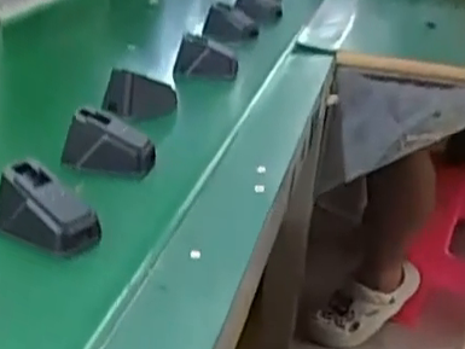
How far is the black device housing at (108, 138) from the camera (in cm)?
56.9
